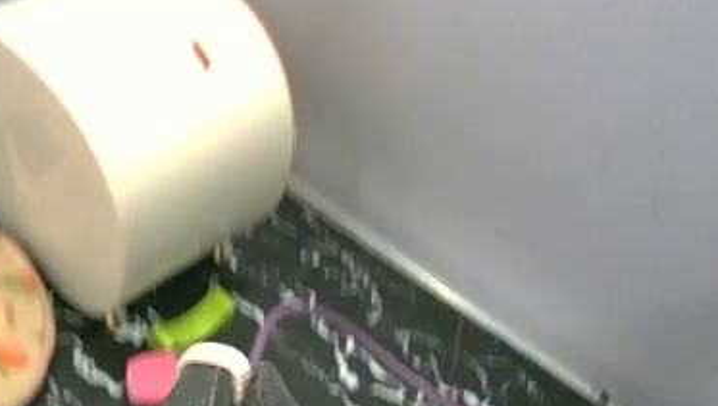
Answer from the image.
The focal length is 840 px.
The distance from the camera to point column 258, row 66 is 0.59 m.
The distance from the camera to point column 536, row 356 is 0.78 m.
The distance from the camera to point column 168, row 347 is 0.65 m.
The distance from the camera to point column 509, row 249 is 0.80 m.
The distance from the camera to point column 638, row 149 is 0.68 m.
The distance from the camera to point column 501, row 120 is 0.73 m.
